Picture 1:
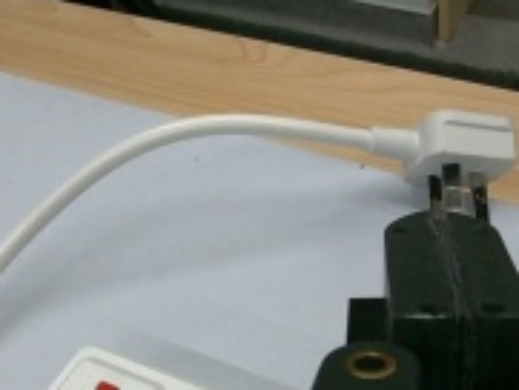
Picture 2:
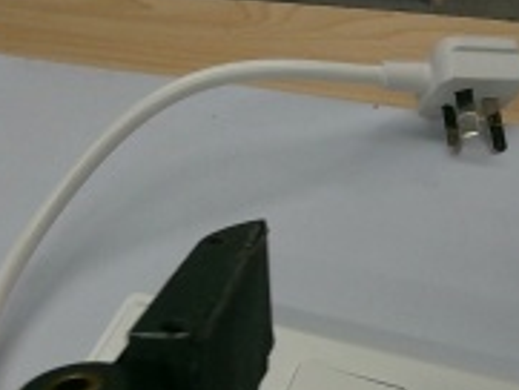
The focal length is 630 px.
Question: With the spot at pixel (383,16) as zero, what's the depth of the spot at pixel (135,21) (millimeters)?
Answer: 62

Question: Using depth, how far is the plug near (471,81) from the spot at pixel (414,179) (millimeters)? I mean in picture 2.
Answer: 41

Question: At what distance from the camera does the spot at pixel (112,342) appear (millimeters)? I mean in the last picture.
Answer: 186

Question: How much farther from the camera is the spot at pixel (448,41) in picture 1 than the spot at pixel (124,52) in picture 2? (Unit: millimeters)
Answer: 1035

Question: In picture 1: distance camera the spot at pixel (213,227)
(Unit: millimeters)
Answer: 248

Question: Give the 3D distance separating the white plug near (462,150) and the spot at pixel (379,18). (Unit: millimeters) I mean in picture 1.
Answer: 1326

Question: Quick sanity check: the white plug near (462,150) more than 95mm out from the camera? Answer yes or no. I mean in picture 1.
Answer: Yes.

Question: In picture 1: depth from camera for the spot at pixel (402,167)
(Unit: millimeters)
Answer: 232

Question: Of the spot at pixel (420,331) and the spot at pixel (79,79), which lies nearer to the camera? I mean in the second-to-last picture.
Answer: spot at pixel (420,331)

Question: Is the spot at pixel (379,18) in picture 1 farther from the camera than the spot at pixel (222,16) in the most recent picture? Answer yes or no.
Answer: Yes.

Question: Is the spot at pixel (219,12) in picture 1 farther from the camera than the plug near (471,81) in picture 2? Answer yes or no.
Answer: Yes.

